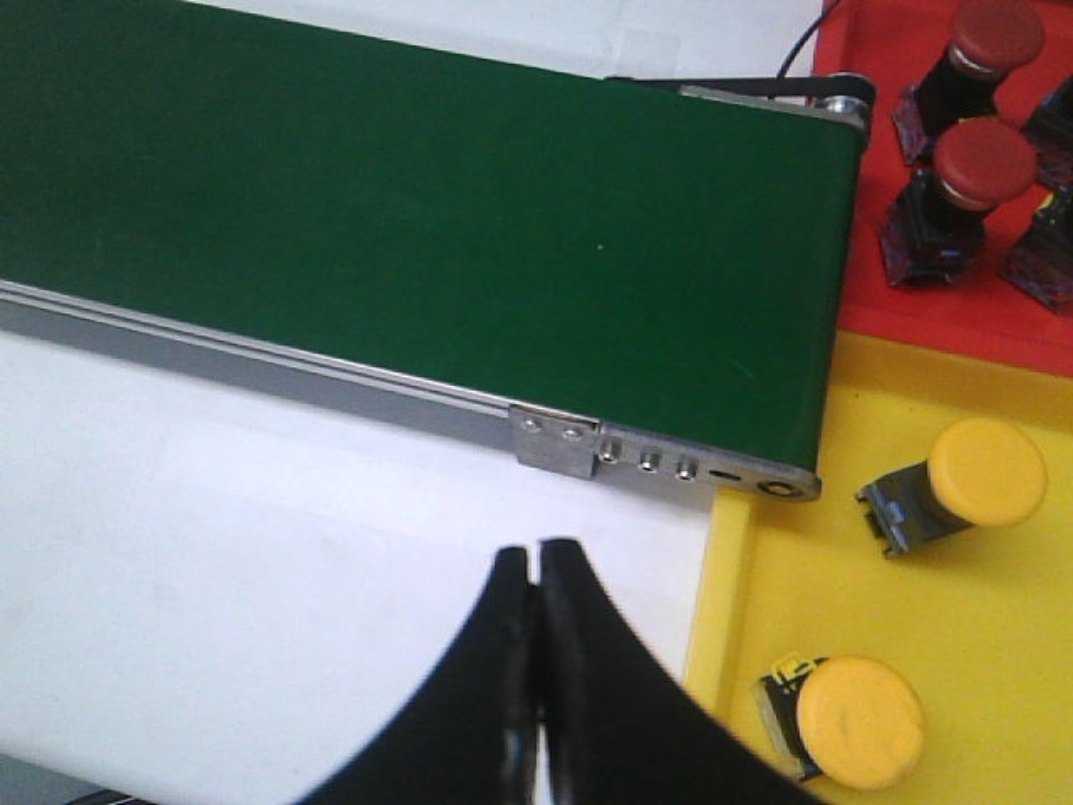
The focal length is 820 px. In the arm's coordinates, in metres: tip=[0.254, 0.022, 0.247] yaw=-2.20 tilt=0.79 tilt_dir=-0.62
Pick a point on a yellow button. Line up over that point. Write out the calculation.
Yellow button: pixel (859, 711)
Going straight down, the gripper lands at: (556, 712)
Offset right in the picture ≈ 0.092 m
Offset up in the picture ≈ -0.005 m
Picture right, in the arm's axes = (cos(yaw), sin(yaw)) = (cos(-2.20), sin(-2.20)) = (-0.589, -0.808)
Picture up, in the arm's axes = (-sin(yaw), cos(yaw)) = (0.808, -0.589)
Move = offset right × picture right + offset up × picture up = 0.092 × (-0.589, -0.808) + (-0.005) × (0.808, -0.589) = (-0.058, -0.071) m
Goal = tip + move = (0.254, 0.022) + (-0.058, -0.071) = (0.196, -0.049) m
Distance to move = √((-0.058)² + (-0.071)²) = 0.092 m
Lined up already (within 0.02 m)? 0.092 ≥ 0.02, so no
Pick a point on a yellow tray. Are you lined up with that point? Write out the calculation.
Yellow tray: pixel (969, 612)
Going straight down, the gripper lands at: (556, 712)
Offset right in the picture ≈ 0.166 m
Offset up in the picture ≈ 0.035 m
Picture right, in the arm's axes = (cos(yaw), sin(yaw)) = (cos(-2.20), sin(-2.20)) = (-0.589, -0.808)
Picture up, in the arm's axes = (-sin(yaw), cos(yaw)) = (0.808, -0.589)
Move = offset right × picture right + offset up × picture up = 0.166 × (-0.589, -0.808) + 0.035 × (0.808, -0.589) = (-0.069, -0.155) m
Goal = tip + move = (0.254, 0.022) + (-0.069, -0.155) = (0.185, -0.133) m
Distance to move = √((-0.069)² + (-0.155)²) = 0.170 m
Lined up (within 0.02 m)? 0.170 ≥ 0.02, so no
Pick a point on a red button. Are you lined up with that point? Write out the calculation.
Red button: pixel (984, 160)
Going straight down, the gripper lands at: (556, 712)
Offset right in the picture ≈ 0.170 m
Offset up in the picture ≈ 0.192 m
Picture right, in the arm's axes = (cos(yaw), sin(yaw)) = (cos(-2.20), sin(-2.20)) = (-0.589, -0.808)
Picture up, in the arm's axes = (-sin(yaw), cos(yaw)) = (0.808, -0.589)
Move = offset right × picture right + offset up × picture up = 0.170 × (-0.589, -0.808) + 0.192 × (0.808, -0.589) = (0.055, -0.250) m
Goal = tip + move = (0.254, 0.022) + (0.055, -0.250) = (0.309, -0.228) m
Distance to move = √(0.055² + (-0.250)²) = 0.256 m
Lined up (within 0.02 m)? 0.256 ≥ 0.02, so no
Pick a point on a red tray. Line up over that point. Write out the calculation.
Red tray: pixel (884, 41)
Going straight down, the gripper lands at: (556, 712)
Offset right in the picture ≈ 0.181 m
Offset up in the picture ≈ 0.329 m
Picture right, in the arm's axes = (cos(yaw), sin(yaw)) = (cos(-2.20), sin(-2.20)) = (-0.589, -0.808)
Picture up, in the arm's axes = (-sin(yaw), cos(yaw)) = (0.808, -0.589)
Move = offset right × picture right + offset up × picture up = 0.181 × (-0.589, -0.808) + 0.329 × (0.808, -0.589) = (0.159, -0.340) m
Goal = tip + move = (0.254, 0.022) + (0.159, -0.340) = (0.413, -0.318) m
Distance to move = √(0.159² + (-0.340)²) = 0.375 m
Lined up already (within 0.02 m)? 0.375 ≥ 0.02, so no
